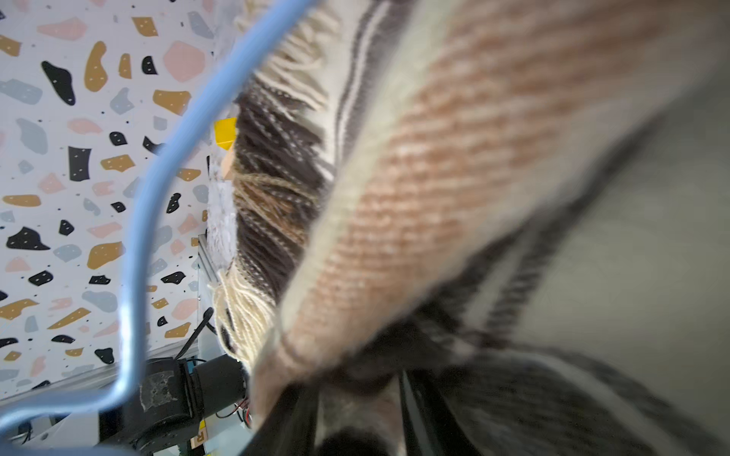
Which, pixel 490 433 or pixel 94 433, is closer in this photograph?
pixel 490 433

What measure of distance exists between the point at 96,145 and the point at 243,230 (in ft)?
1.310

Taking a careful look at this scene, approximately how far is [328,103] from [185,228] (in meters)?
0.551

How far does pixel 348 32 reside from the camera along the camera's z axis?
0.368 ft

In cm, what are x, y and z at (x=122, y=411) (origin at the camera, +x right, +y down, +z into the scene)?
(-24.9, 18.2, 26.8)

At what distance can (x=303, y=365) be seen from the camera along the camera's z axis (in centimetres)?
8.3

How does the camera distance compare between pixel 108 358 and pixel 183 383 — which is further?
pixel 108 358

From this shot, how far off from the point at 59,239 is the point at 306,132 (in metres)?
0.557

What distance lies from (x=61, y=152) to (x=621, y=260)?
0.621m

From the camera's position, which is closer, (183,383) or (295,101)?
(295,101)

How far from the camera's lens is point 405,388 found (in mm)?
83

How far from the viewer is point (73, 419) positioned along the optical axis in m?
0.260

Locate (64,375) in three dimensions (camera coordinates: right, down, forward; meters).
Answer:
(-0.596, 0.281, 0.515)

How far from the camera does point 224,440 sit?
1.736 feet

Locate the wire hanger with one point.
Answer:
(132, 255)

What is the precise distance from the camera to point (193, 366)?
0.341 m

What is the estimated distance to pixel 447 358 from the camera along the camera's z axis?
84 mm

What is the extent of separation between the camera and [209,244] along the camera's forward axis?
1.688 feet
